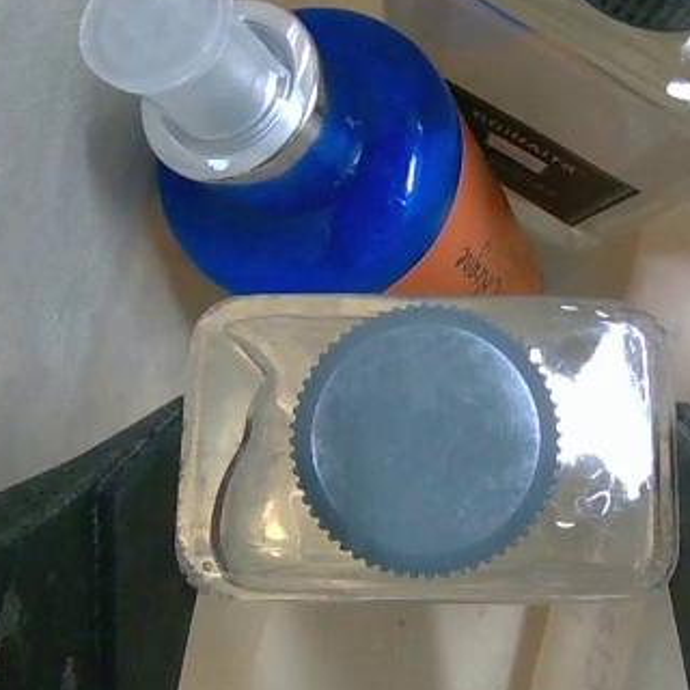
The real-world width of the blue cap at column 425, row 421 is close to 0.030 m.
Relative to the camera, the blue cap at column 425, row 421 sits at a depth of 0.096 m.
Seen from the camera, the blue-capped bottle at column 324, row 169 lies at a depth of 0.133 m.
The direct distance between the blue-capped bottle at column 324, row 169 and the blue cap at column 425, row 421 works out to 0.053 m.
